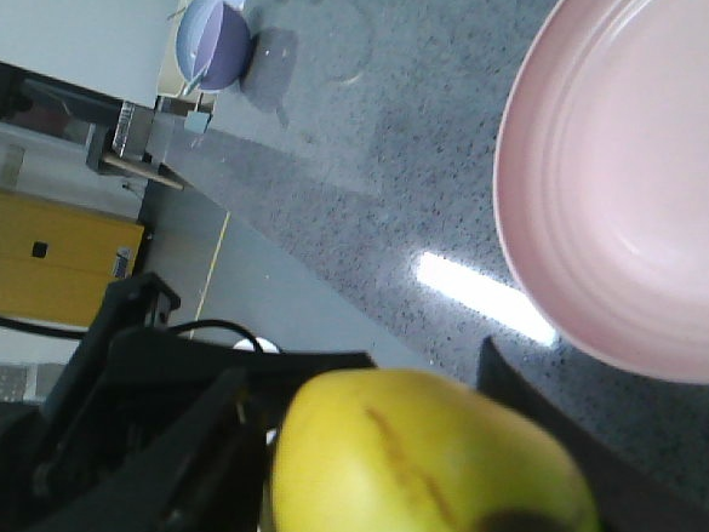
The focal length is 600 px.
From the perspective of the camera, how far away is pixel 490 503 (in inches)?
2.44

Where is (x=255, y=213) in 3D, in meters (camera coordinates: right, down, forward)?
(-0.115, -0.060, 0.689)

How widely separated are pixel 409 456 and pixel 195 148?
1036 millimetres

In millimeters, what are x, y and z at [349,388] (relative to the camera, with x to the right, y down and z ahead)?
(-1, 16, 81)

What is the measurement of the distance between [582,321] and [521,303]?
54mm

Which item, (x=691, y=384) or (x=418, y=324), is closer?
(x=691, y=384)

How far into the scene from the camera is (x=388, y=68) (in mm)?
474

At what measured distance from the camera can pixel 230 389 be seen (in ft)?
0.34

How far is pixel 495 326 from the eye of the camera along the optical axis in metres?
0.31

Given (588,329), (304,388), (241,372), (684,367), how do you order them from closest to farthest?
(304,388)
(241,372)
(684,367)
(588,329)

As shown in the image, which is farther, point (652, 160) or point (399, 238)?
point (399, 238)

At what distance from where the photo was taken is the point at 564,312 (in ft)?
0.83

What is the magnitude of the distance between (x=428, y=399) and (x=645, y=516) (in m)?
0.03

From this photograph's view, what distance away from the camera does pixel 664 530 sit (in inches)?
2.49

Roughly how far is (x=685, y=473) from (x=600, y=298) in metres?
0.07

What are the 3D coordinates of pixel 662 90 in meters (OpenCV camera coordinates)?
(0.129, -0.074, 0.250)

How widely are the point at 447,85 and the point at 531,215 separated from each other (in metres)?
0.15

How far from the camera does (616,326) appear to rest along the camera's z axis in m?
0.24

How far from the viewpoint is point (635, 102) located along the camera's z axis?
26.1 centimetres

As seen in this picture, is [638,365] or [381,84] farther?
[381,84]

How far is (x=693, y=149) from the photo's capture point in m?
0.23

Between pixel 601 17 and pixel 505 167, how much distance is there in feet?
0.26

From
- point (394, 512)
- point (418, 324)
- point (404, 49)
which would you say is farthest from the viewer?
point (404, 49)
